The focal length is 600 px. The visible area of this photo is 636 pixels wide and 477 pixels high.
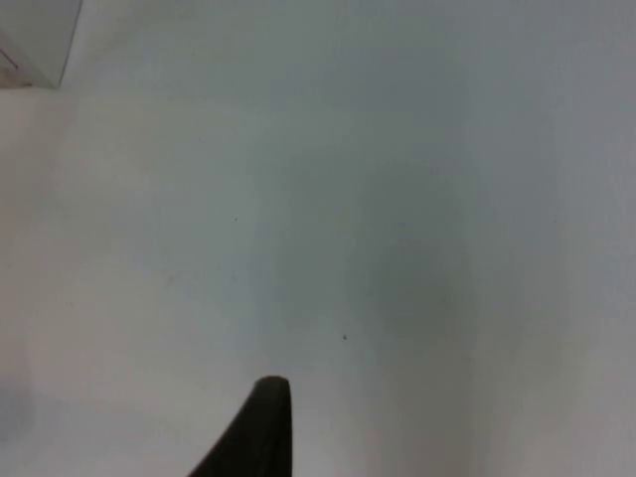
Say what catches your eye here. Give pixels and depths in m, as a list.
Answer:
- cabinet [35, 40]: 0.379 m

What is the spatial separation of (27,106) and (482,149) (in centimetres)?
30.3

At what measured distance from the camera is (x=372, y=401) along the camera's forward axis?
0.350 metres

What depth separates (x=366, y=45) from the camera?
0.411 m

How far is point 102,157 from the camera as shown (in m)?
0.399

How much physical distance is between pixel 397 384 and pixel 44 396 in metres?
0.208

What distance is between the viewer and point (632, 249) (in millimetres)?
366

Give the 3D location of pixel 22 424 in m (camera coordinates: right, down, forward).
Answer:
(-0.172, 0.099, 0.357)

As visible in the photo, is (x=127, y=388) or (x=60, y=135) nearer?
(x=127, y=388)

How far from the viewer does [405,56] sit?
408 millimetres

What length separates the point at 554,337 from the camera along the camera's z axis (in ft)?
1.165

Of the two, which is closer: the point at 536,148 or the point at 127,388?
the point at 127,388

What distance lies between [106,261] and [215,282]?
0.070 m

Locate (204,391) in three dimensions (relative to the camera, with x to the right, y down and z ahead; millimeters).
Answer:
(-66, 79, 356)

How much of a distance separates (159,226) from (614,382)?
0.938ft

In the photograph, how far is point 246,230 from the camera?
38.1 centimetres

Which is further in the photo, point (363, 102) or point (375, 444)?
point (363, 102)

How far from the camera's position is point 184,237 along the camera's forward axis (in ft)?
1.253
